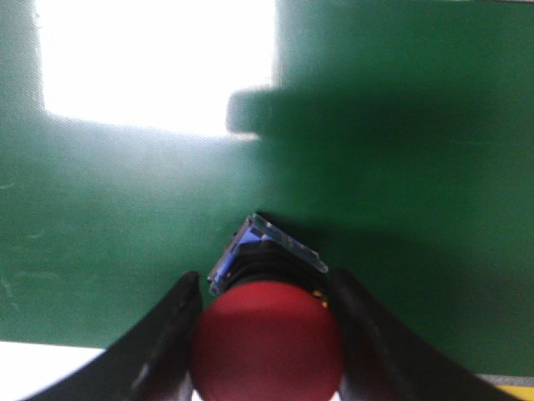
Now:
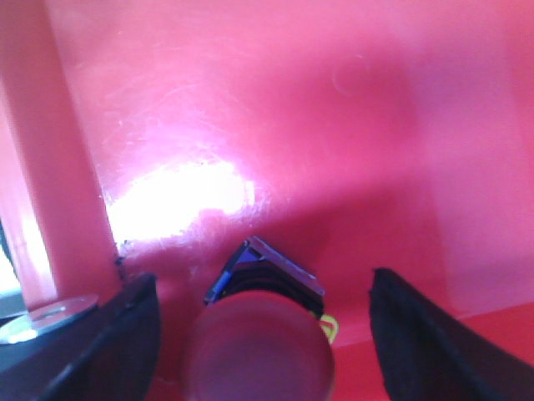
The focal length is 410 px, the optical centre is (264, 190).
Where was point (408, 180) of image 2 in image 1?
out of view
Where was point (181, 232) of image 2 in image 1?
out of view
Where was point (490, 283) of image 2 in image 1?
out of view
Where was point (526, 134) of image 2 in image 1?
out of view
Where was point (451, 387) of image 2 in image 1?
on the gripper
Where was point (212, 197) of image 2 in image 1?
out of view
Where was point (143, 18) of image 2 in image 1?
out of view
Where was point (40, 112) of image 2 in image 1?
out of view
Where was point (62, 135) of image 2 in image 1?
out of view
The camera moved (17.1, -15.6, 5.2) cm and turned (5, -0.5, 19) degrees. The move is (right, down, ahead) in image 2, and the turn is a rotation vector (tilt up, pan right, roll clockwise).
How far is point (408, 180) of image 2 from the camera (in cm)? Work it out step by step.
In image 1: out of view, so can't triangulate
Depth by eye ≈ 17.2 cm
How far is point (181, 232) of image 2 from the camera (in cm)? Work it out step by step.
In image 1: out of view, so can't triangulate
Depth by eye ≈ 17.2 cm
